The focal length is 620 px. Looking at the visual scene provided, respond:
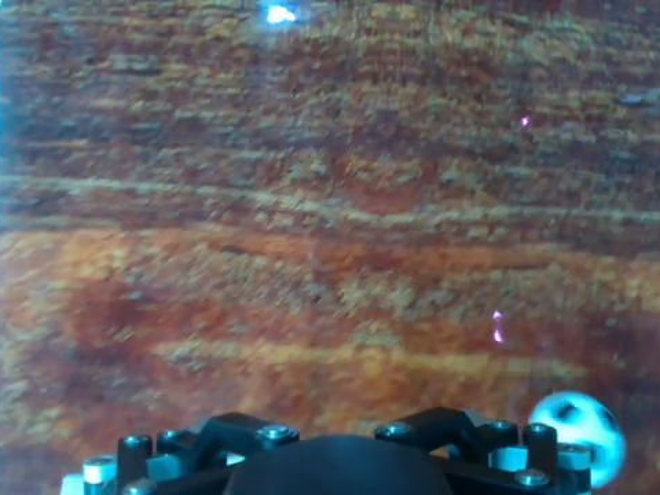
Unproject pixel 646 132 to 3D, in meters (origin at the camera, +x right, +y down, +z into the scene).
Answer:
(0.141, -0.051, 0.273)

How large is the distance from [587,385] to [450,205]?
100 mm

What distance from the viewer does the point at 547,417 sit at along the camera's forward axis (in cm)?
26.6

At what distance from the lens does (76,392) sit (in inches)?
10.70

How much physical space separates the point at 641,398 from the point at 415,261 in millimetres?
116

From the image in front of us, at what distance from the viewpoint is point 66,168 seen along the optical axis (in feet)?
0.894

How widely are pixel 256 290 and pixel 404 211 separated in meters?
0.074

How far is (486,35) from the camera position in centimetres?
27.3

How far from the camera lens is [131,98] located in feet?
0.895

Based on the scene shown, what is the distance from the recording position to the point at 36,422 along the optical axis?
27.2cm

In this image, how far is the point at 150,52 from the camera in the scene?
0.273 meters

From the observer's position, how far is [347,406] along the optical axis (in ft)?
0.892

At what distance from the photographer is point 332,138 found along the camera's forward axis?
0.273 metres

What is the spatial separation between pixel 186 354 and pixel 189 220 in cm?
5.8

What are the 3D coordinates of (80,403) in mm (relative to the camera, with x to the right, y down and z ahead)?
(-107, 67, 272)

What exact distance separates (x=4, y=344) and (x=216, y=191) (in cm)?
11.1

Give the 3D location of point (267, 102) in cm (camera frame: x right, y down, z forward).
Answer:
(-2.7, -6.4, 27.3)

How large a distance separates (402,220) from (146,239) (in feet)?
0.367
